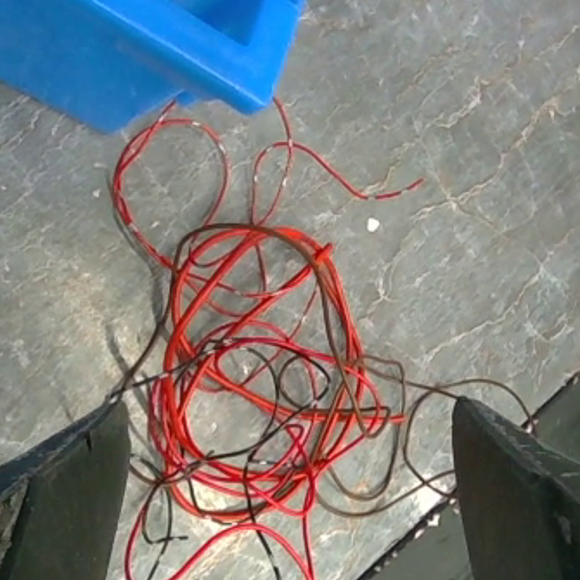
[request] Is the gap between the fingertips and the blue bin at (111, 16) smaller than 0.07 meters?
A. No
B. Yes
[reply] A
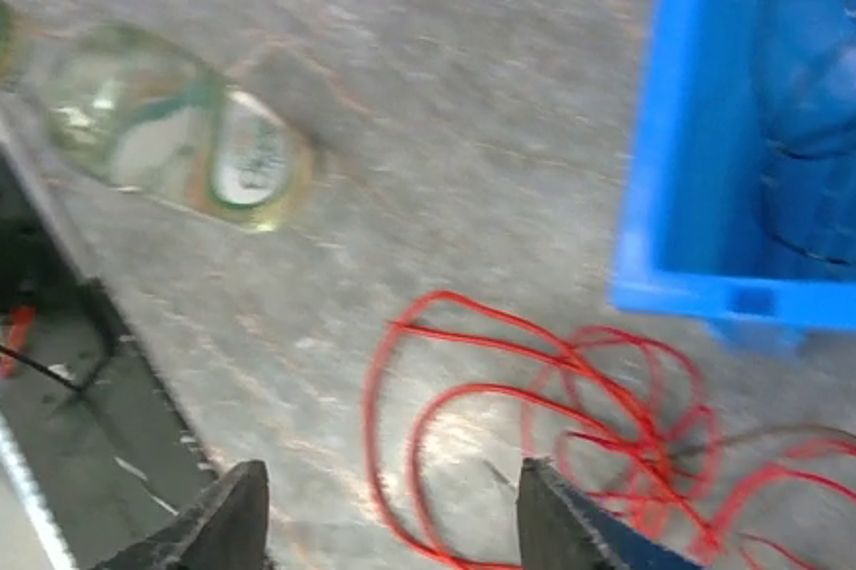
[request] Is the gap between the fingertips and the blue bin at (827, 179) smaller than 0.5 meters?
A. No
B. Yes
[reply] B
